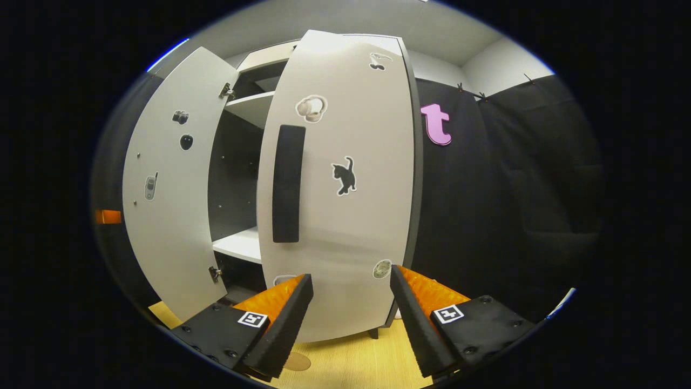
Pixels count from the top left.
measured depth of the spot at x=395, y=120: 28.8 cm.
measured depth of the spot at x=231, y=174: 44.0 cm.
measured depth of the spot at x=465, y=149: 74.0 cm.
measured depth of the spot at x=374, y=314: 32.3 cm.
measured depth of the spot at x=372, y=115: 28.1 cm.
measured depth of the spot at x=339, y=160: 27.8 cm.
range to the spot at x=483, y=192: 73.4 cm.
